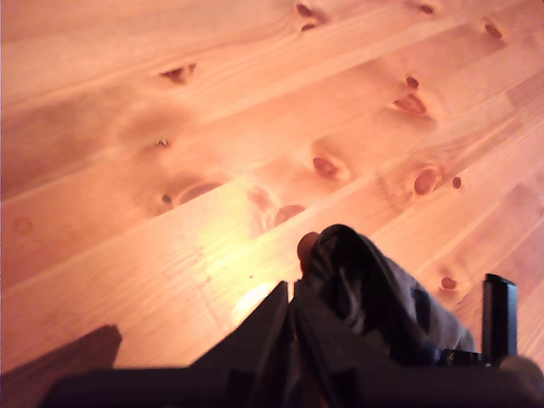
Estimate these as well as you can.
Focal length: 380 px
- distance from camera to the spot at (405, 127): 37.8 centimetres
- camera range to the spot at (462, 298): 35.6 centimetres
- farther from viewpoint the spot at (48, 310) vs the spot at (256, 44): the spot at (256, 44)
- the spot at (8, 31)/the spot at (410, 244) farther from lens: the spot at (410, 244)
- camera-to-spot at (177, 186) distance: 27.2 centimetres
